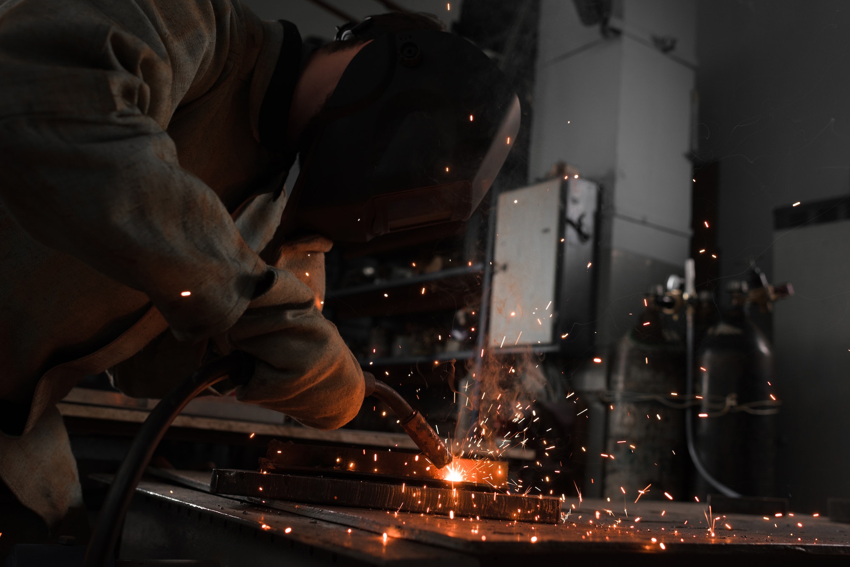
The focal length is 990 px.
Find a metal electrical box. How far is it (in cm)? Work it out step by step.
Position in the image: (544, 266)
Opposite edges: (535, 346), (554, 180)
Span in the image = √((554 - 535)² + (346 - 180)²) = 167 px
Actual span ≈ 50.6 cm
Depth = focal length · actual span / span in the image = 990 · 50.6 / 167 = 300.0 cm
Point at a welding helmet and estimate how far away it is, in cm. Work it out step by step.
Position in the image: (403, 137)
Opposite edges: (285, 231), (489, 59)
Span in the image = √((489 - 285)² + (231 - 59)²) = 267 px
Actual span ≈ 35.2 cm
Depth = focal length · actual span / span in the image = 990 · 35.2 / 267 = 130.5 cm
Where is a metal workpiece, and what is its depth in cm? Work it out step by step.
Position in the image: (386, 497)
Opposite edges: (212, 481), (559, 512)
Span in the image = √((559 - 212)² + (512 - 481)²) = 348 px
Actual span ≈ 43.4 cm
Depth = focal length · actual span / span in the image = 990 · 43.4 / 348 = 123.5 cm
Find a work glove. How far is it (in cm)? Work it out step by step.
Position in the image: (297, 344)
Opposite edges: (284, 245), (313, 425)
Span in the image = √((313 - 284)² + (425 - 245)²) = 182 px
Actual span ≈ 22.1 cm
Depth = focal length · actual span / span in the image = 990 · 22.1 / 182 = 120.2 cm
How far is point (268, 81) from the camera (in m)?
1.296
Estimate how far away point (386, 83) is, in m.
1.294
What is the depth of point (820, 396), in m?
2.620
